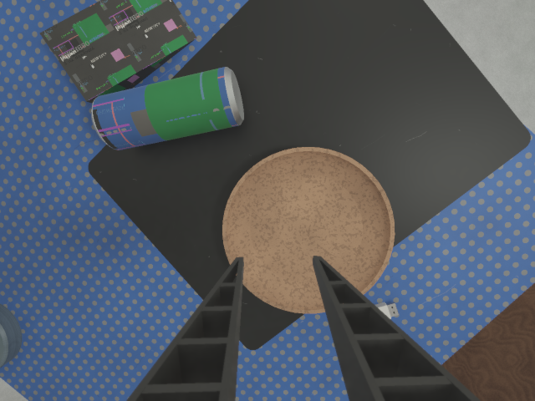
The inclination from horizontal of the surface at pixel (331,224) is 0°.
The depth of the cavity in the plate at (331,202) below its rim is 1.7 cm.
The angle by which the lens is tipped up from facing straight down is 9°.
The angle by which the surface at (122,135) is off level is 42°.
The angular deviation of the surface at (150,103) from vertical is 83°.
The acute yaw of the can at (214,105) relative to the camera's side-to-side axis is 11°.
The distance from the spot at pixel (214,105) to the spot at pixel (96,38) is 14.7 cm.
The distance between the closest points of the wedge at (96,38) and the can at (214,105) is 0.4 cm.
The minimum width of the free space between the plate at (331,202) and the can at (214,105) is 3.9 cm.
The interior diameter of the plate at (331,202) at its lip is 16.3 cm.
